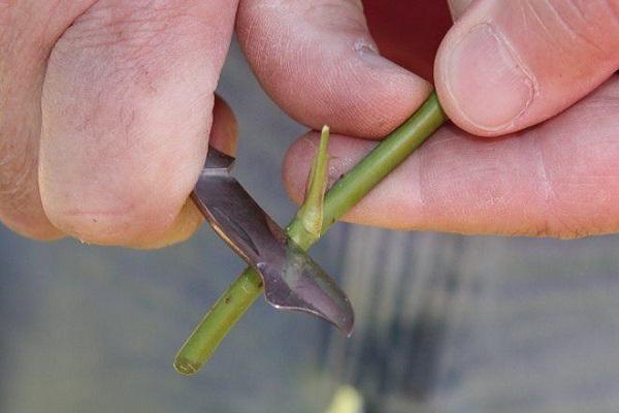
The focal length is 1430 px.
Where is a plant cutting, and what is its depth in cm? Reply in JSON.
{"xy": [311, 224], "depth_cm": 23.5}
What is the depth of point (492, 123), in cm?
24.4
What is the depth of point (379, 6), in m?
0.298
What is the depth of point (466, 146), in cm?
25.3
